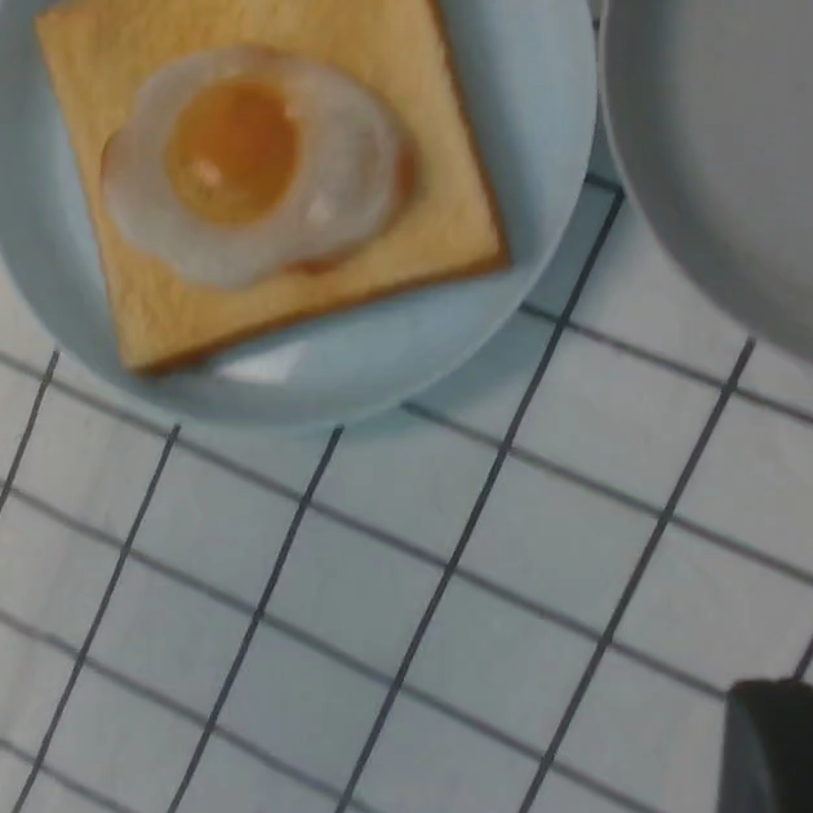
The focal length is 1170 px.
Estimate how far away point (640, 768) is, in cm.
32.5
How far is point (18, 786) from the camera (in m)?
0.389
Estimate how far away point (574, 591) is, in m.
0.330
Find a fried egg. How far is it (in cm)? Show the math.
Position in the image: (257, 152)
Endpoints: (106, 204), (394, 118)
Size in pixels = √((394 − 106)² + (204 − 118)²) = 301 px
Real size ≈ 8.8 cm
Distance = focal length × real size / size in pixels = 1170 × 8.8 / 301 = 34.2 cm
